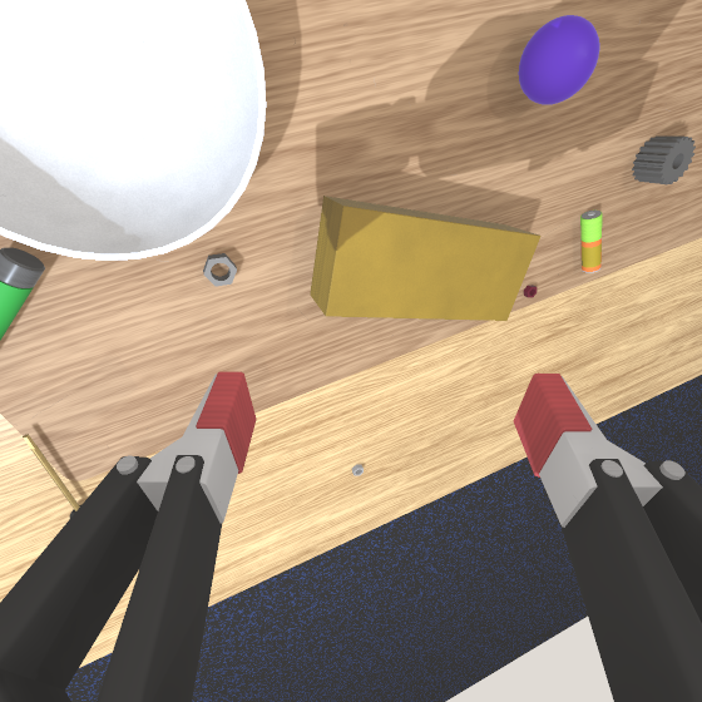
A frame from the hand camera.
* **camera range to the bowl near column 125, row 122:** 17.0 cm
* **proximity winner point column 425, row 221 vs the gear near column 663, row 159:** point column 425, row 221
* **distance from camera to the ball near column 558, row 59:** 19.5 cm
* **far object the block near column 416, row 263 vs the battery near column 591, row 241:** the battery
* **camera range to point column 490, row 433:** 40.1 cm
